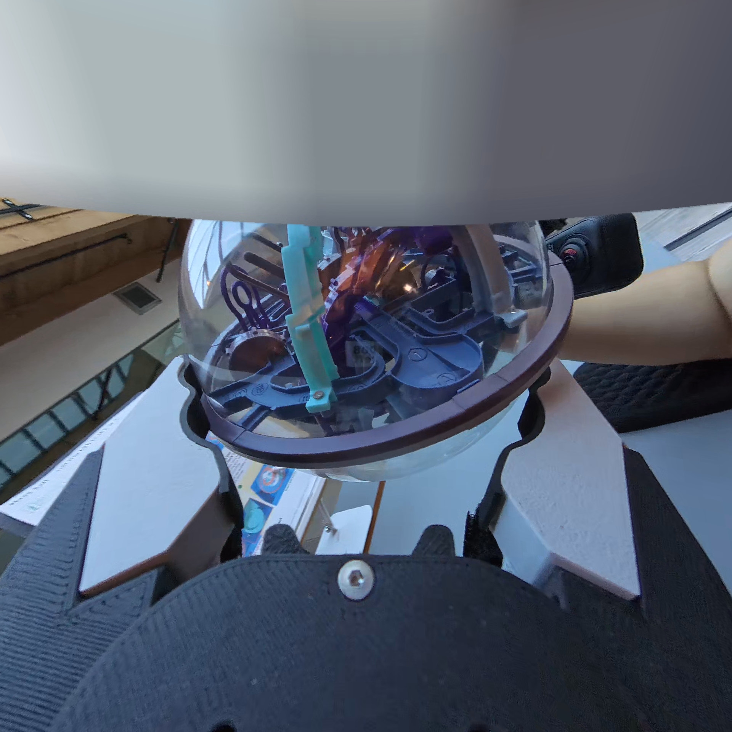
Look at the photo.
How far do you reckon the surface at <724, 321> is from the surface at <615, 305>? (in cm) 9.1 centimetres.
What's the depth to the surface at <2, 390>? (in cm) 300.6 centimetres.
distance from camera to the surface at <724, 321>? (in cm) 27.0 centimetres.
Assess if the surface at <615, 305> is at a larger distance from the camera than the surface at <410, 342>. (yes/no) Yes.
Quick one: depth of the surface at <114, 380>? (in cm) 414.9 centimetres.
How far is the surface at <219, 394> from me, looking through this camera? (in cm) 10.6 centimetres.
is the surface at <654, 685> further away than 2 centimetres from cam
(yes/no) Yes.
